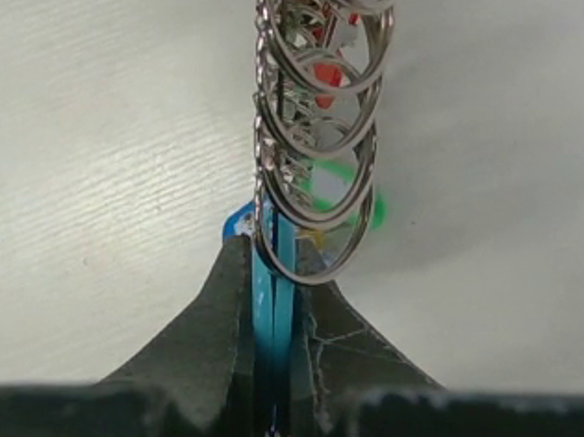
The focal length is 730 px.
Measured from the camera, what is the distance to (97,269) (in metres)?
0.317

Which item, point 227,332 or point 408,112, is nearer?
point 227,332

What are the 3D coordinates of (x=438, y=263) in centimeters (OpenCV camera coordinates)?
(6.0, 1.8, 29.9)

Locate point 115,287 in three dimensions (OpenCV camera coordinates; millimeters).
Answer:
(-76, 30, 315)

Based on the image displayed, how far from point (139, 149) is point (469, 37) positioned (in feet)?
0.501

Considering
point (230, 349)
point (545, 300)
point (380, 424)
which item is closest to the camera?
point (380, 424)

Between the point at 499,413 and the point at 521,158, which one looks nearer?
the point at 499,413

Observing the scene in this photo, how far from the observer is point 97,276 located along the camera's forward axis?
1.038 ft

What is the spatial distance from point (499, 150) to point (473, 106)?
0.022m

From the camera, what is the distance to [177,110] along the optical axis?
32.2cm

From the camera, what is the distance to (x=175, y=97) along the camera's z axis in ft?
1.058

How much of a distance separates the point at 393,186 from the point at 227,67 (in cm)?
9.1

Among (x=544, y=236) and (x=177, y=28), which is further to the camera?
(x=177, y=28)

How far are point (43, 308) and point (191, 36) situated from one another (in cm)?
13.8

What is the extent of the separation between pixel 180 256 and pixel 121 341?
0.144 feet

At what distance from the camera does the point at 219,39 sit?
0.323 m

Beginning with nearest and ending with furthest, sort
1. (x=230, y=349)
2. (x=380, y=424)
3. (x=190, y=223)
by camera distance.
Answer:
(x=380, y=424), (x=230, y=349), (x=190, y=223)

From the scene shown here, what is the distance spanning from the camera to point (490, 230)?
298 millimetres

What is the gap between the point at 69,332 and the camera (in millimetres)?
315

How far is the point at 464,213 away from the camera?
30.0cm

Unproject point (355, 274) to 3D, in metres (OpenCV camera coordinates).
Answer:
(0.026, 0.023, 0.302)

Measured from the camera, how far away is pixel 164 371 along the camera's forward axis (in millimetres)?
83

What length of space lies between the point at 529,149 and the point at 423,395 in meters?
0.283
